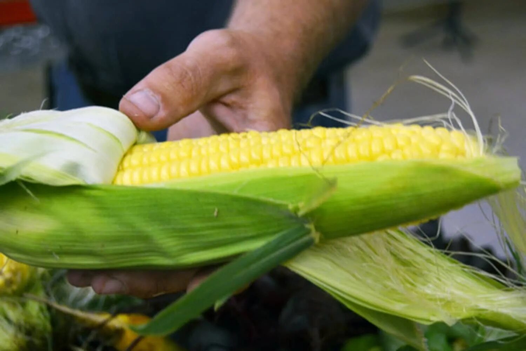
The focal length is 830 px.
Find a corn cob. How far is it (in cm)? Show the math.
Location: (290, 150)
Opposite edges: (119, 166), (471, 139)
Span in pixels = √((471 − 119)² + (166 − 139)²) = 353 px
Actual span ≈ 16.5 cm
Depth = focal length × actual span / span in pixels = 830 × 16.5 / 353 = 38.8 cm
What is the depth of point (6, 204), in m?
0.39
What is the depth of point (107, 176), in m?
0.39
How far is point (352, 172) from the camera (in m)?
0.36
